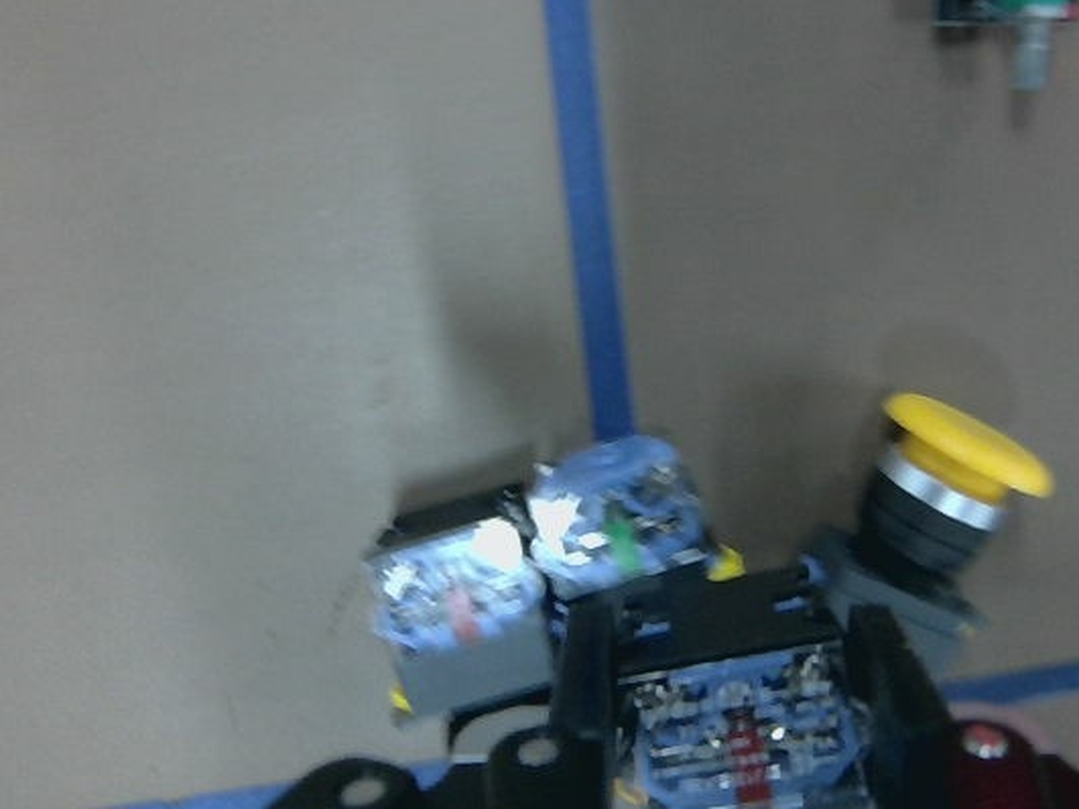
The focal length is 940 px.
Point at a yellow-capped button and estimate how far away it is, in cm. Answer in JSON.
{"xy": [945, 442], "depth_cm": 20.0}
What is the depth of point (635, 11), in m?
0.210
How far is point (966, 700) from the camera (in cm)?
24.6
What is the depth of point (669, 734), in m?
0.137
